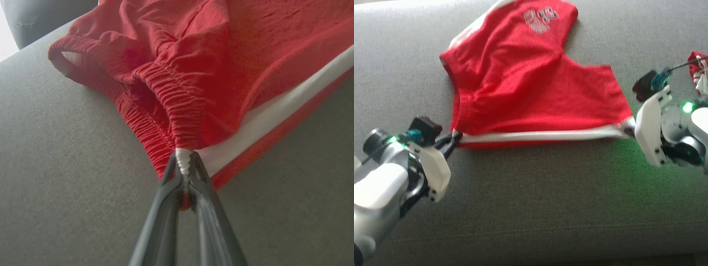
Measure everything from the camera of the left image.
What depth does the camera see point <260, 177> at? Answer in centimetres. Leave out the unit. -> 13.0
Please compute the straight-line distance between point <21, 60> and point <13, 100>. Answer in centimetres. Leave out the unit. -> 8.0
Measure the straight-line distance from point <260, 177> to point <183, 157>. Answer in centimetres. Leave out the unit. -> 7.3
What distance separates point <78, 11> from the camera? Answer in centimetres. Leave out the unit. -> 39.9
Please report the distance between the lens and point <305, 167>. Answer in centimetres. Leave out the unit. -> 12.9
